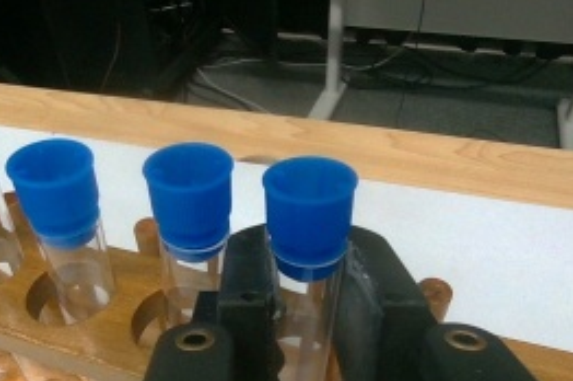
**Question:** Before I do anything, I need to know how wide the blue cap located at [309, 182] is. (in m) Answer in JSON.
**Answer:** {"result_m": 0.012}

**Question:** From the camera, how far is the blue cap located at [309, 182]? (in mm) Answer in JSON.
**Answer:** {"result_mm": 72}

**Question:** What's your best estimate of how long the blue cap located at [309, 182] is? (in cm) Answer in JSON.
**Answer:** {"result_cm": 1.9}

